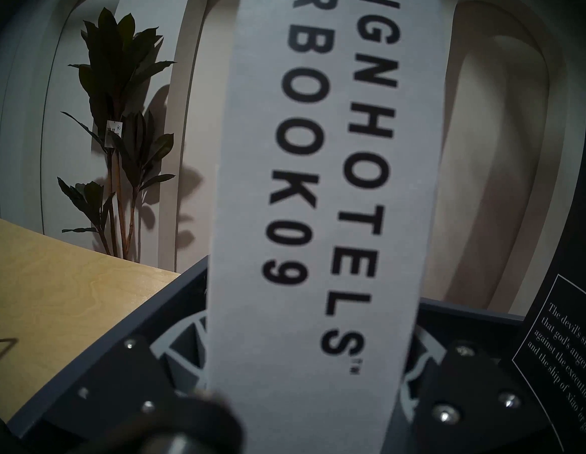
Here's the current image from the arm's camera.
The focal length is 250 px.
point (511, 278) z distance from camera: 1.25 m
proximity winner point (193, 69) vs the white book seen at (326, 194): the white book seen at (326, 194)
lens-to-point (449, 300) distance: 1.43 m
